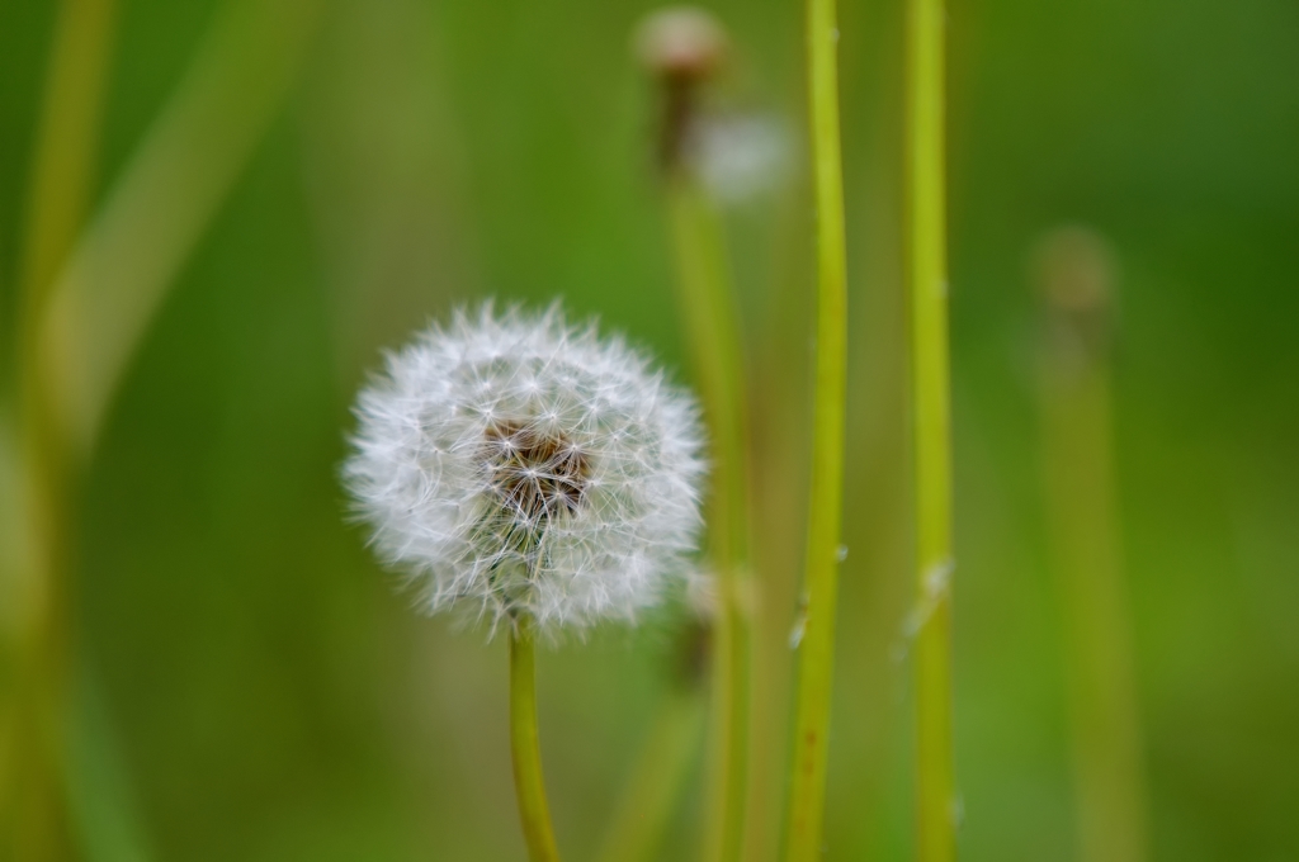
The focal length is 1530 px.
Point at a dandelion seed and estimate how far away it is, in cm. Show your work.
Position in the image: (528, 472)
Opposite edges: (357, 410), (697, 531)
Span in pixels = √((697 - 357)² + (531 - 410)²) = 361 px
Physical span ≈ 4.3 cm
Depth = focal length · physical span / span in pixels = 1530 · 4.3 / 361 = 18.2 cm
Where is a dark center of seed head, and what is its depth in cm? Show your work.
Position in the image: (534, 470)
Opposite edges: (483, 435), (581, 501)
Span in pixels = √((581 - 483)² + (501 - 435)²) = 118 px
Physical span ≈ 1.4 cm
Depth = focal length · physical span / span in pixels = 1530 · 1.4 / 118 = 18.2 cm
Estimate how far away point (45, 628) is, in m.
0.221
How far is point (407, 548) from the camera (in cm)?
17.4
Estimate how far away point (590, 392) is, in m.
0.185
